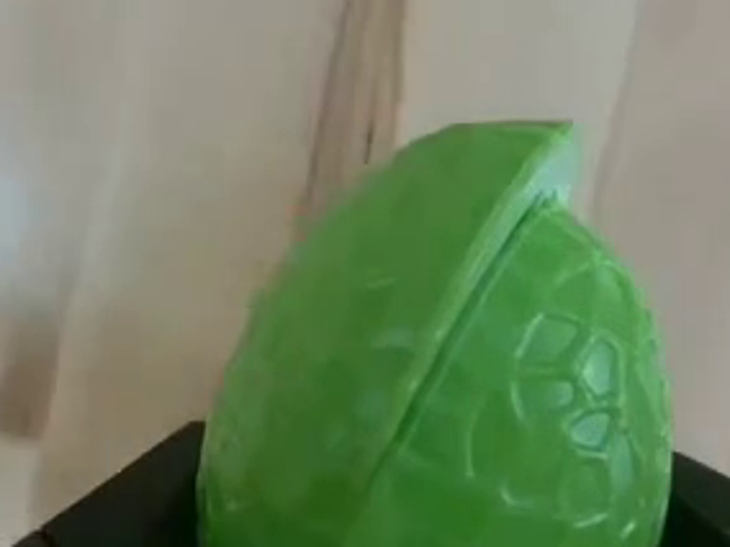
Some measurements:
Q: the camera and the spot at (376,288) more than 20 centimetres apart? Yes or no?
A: no
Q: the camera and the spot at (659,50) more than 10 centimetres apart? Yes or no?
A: yes
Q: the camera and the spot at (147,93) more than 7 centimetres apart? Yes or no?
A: yes
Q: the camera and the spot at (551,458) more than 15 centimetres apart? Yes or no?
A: no
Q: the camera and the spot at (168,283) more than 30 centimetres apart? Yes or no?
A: no
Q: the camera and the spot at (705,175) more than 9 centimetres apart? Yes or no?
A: yes
